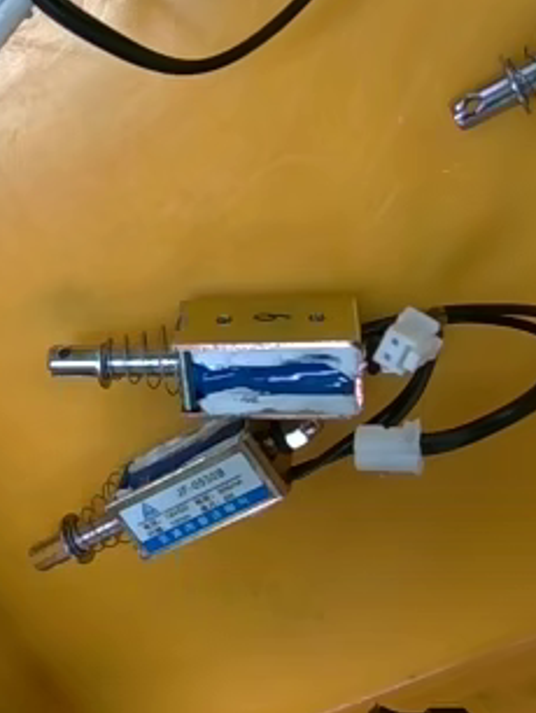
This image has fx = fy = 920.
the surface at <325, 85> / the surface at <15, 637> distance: 12.6 cm
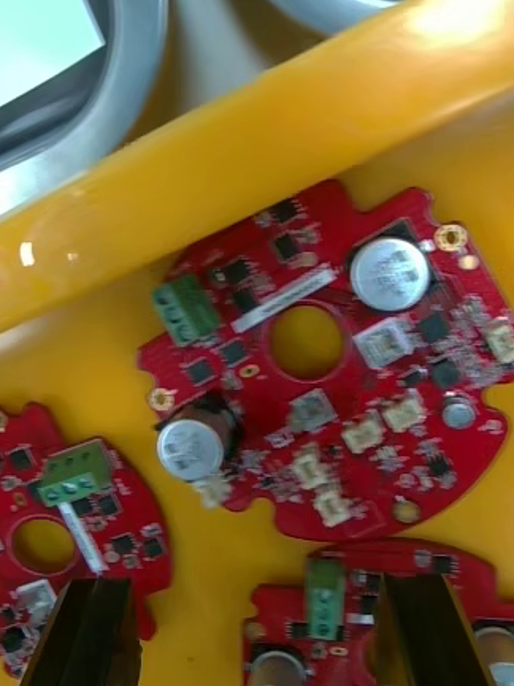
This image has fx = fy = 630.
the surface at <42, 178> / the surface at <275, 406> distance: 8.1 cm
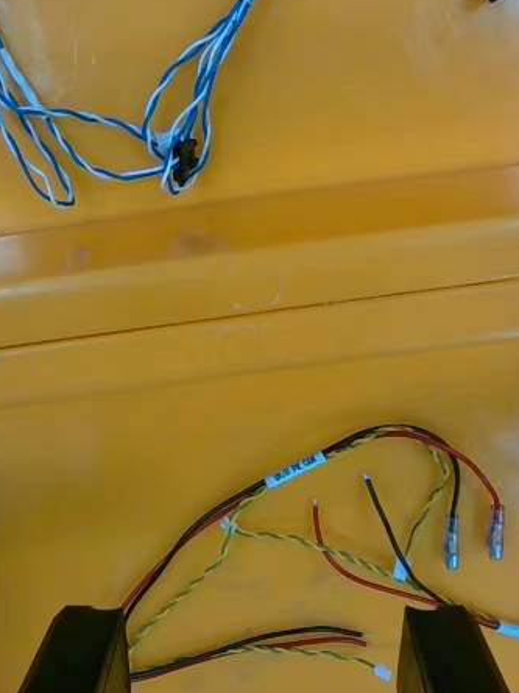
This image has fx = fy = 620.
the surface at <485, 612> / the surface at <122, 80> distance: 24.3 cm
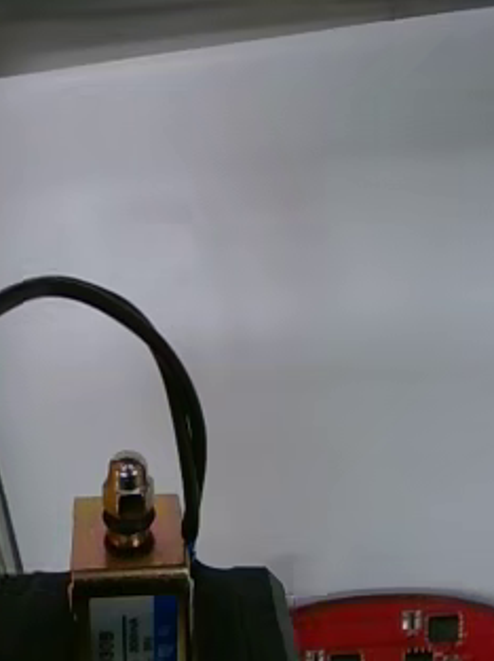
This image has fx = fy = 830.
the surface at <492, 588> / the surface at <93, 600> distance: 9.3 cm
